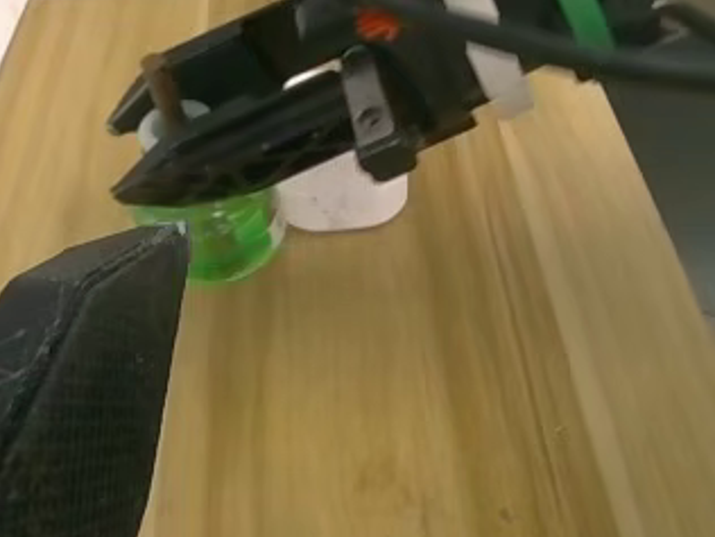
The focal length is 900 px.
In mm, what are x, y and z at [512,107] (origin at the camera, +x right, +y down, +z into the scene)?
(41, -43, 230)

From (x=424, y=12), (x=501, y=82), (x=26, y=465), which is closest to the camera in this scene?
(x=26, y=465)

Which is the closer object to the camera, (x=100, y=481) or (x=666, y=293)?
(x=100, y=481)

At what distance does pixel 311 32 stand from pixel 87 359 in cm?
11.7

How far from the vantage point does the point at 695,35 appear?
0.23 metres

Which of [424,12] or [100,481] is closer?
[100,481]

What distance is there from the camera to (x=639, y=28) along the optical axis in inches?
8.84

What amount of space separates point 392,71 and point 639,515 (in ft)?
0.52

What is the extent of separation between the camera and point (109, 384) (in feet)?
0.26

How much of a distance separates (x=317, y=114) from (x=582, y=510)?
147mm

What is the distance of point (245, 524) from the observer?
0.928 ft

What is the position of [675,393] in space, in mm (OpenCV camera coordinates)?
(109, 42, 303)

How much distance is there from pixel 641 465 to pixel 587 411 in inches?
0.98

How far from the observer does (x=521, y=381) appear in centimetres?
31.0

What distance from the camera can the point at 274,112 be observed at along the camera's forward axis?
9.48 inches

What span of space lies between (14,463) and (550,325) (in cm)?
27.7

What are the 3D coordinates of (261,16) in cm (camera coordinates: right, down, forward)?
(-2.8, -7.3, 25.3)

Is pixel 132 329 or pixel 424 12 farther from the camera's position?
pixel 424 12

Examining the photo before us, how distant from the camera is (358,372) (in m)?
0.32

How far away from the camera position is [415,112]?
0.739ft

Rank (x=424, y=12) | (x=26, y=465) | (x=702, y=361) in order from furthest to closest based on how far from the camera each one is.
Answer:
(x=702, y=361) → (x=424, y=12) → (x=26, y=465)

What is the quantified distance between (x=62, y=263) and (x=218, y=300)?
258mm

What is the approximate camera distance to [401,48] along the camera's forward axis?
0.22 m
